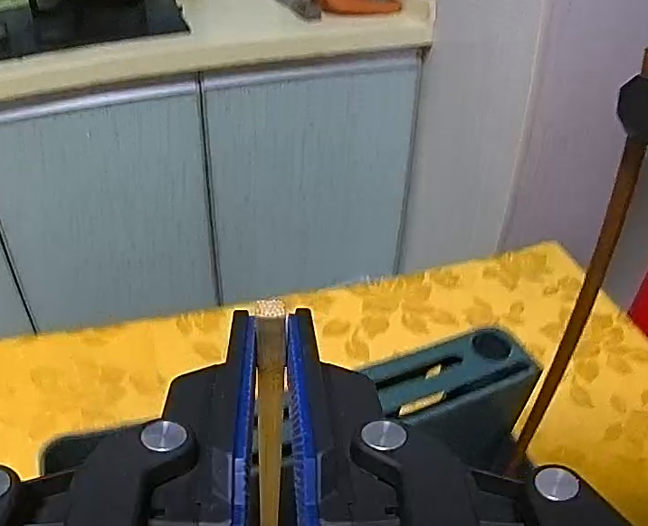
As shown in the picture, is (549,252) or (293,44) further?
(293,44)

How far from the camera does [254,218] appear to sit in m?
0.981

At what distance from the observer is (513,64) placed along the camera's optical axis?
70.1 cm

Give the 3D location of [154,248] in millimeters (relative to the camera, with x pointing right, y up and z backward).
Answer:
(-294, 21, -942)

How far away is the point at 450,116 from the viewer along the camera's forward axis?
34.64 inches

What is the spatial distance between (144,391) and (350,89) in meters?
0.642

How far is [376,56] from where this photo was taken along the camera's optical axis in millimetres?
871

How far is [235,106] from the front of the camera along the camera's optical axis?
0.832 meters

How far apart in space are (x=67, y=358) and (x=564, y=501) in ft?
1.428

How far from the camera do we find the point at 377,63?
2.878 feet

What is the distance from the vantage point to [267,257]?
104.6 cm

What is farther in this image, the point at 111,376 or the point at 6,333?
the point at 6,333

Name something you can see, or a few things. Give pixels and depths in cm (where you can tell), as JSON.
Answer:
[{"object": "light bamboo chopstick", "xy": [267, 435]}, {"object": "dark green utensil holder", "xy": [455, 389], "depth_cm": 22.8}]

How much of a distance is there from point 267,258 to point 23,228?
17.64 inches

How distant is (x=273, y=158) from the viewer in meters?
0.918

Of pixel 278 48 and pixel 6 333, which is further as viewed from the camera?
pixel 6 333

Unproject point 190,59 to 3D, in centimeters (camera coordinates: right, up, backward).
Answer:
(-19.2, 29.5, -75.6)

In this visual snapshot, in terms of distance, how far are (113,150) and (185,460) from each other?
2.656 ft
